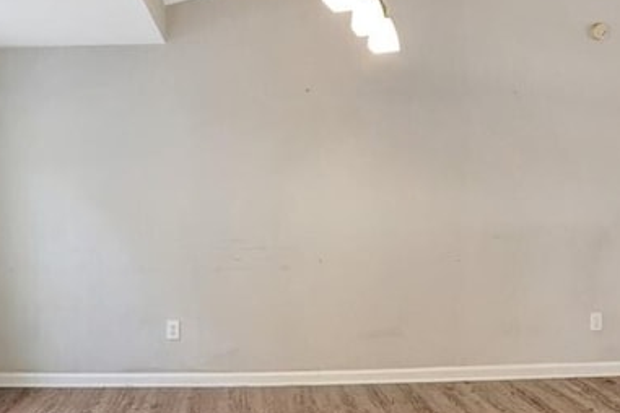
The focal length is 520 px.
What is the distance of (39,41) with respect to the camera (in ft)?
10.5

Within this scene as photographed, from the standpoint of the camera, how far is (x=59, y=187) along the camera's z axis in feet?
11.1

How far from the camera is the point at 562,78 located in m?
3.84

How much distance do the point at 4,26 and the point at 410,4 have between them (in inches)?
103

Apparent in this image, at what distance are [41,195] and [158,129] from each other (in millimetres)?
913

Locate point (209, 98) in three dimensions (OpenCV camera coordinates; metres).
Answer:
(-0.69, -0.74, 3.48)

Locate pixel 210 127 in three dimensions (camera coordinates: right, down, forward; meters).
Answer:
(-0.68, -0.54, 3.49)

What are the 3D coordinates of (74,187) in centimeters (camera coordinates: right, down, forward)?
(-160, -13, 339)

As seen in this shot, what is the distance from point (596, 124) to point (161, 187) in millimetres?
3050

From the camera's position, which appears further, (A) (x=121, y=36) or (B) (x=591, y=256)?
(B) (x=591, y=256)

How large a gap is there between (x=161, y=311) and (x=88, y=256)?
623 mm

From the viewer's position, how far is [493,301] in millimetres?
3836

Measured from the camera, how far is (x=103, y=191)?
11.2 ft

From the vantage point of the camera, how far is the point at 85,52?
132 inches

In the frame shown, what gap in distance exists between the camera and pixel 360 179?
11.9 ft

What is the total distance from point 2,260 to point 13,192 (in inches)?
18.5

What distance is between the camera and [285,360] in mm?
3628

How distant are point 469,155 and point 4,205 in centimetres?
320

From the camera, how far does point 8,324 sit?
3.39 meters
